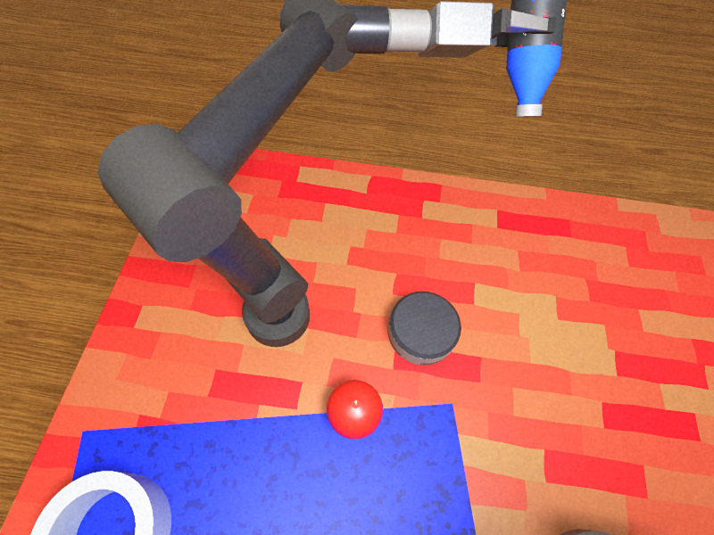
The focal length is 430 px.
Depth to the bottle located at (535, 55), please.
~18.8 in
Now determine: the spot at pixel (217, 294) or the spot at pixel (279, 135), which is farther from the camera?
the spot at pixel (279, 135)
how far apart the bottle located at (535, 55) and the can located at (424, 328)
~13.1 in
From the spot at pixel (419, 429), how far is the spot at pixel (280, 249)?
~11.4 in
Depth to the spot at pixel (280, 249), please.
~23.0 in
